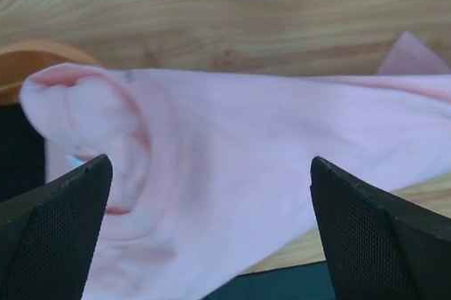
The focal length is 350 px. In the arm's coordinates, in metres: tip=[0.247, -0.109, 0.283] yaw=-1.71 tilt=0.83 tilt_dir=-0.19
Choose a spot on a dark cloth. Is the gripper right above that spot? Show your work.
Dark cloth: at (294, 297)
Where the gripper would land: (198, 128)
Error right in the picture ≈ 0.125 m
Error up in the picture ≈ -0.219 m
Picture right, in the arm's axes = (cos(yaw), sin(yaw)) = (cos(-1.71), sin(-1.71)) = (-0.139, -0.990)
Picture up, in the arm's axes = (-sin(yaw), cos(yaw)) = (0.990, -0.139)
Move = error right * picture right + error up * picture up = 0.125 * (-0.139, -0.990) + (-0.219) * (0.990, -0.139) = (-0.234, -0.093) m
Target = tip + move = (0.247, -0.109) + (-0.234, -0.093) = (0.013, -0.202) m
Distance to move = sqrt((-0.234)^2 + (-0.093)^2) = 0.252 m
Lined up (within 0.02 m)? 0.252 >= 0.02, so no
